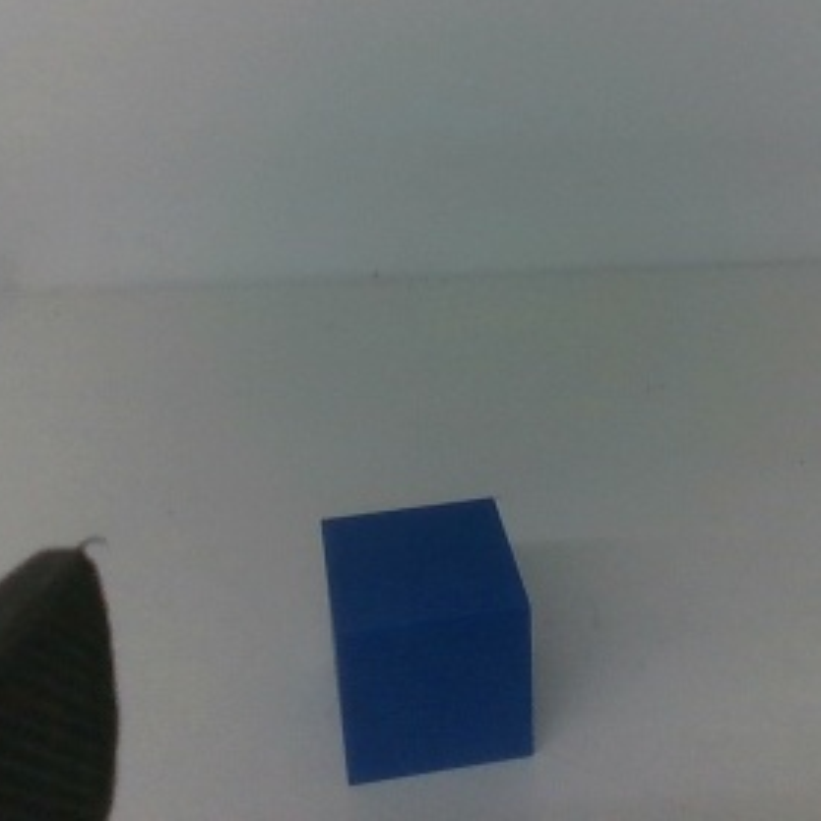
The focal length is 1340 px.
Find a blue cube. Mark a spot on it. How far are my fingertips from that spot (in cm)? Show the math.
Where the fingertips would meet: pixel (518, 638), depth ≈ 11.9 cm
Blue cube: pixel (432, 648), depth ≈ 33.0 cm
Ahead = object depth − fingertip depth = 33.0 − 11.9 = 21.1 cm
Right of the fingertips ≈ -1.4 cm
Down from the fingertips ≈ 5.7 cm
Total distance = √(ahead² + right² + down²) = √(21.1² + (-1.4)² + 5.7²) = 21.9 cm
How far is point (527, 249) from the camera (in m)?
0.63
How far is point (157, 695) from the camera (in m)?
0.38
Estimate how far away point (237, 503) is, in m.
0.47
